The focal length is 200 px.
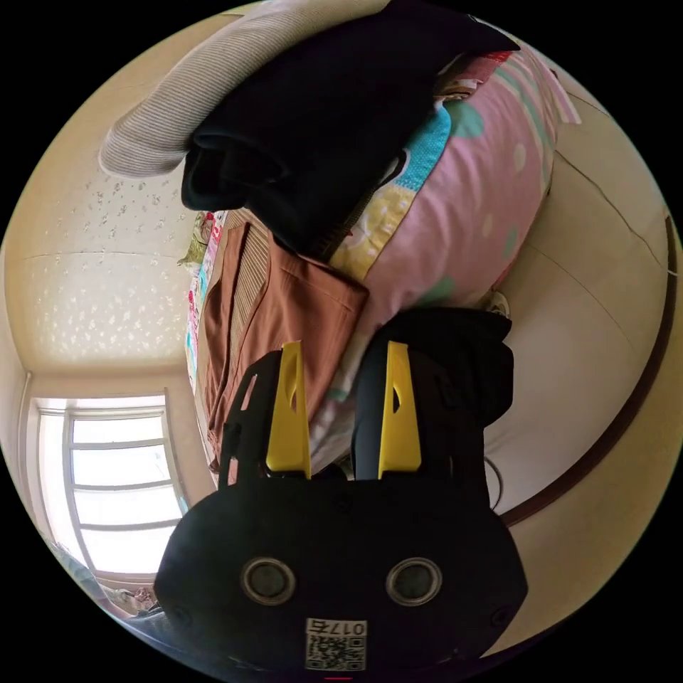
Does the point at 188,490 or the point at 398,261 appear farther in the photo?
the point at 188,490

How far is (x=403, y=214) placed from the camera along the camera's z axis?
0.17m

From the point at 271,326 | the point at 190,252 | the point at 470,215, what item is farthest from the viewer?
the point at 190,252

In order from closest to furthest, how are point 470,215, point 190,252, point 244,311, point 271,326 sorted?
point 470,215 < point 271,326 < point 244,311 < point 190,252

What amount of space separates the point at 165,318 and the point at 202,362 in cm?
117.7

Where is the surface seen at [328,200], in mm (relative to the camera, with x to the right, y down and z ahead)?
(-15, -162, 185)

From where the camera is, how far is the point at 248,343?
41.0cm

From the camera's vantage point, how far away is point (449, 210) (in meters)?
0.15

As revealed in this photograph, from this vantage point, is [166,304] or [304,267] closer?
[304,267]

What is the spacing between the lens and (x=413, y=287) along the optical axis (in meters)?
0.19

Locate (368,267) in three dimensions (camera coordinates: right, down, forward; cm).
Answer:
(2.7, -8.3, 19.2)

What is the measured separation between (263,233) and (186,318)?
193.6cm

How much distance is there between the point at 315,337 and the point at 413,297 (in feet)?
0.38

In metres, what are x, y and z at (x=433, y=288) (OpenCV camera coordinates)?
(0.096, -0.063, 0.192)

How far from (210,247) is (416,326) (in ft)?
4.74

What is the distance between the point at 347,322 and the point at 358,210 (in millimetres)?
130

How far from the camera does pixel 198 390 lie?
1.19 metres

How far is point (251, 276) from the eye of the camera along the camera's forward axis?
43.7 cm

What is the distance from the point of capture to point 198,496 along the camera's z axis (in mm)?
1264

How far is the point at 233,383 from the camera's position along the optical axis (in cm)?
53.5

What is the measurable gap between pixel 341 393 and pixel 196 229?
1659 millimetres

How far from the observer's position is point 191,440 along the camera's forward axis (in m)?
1.58
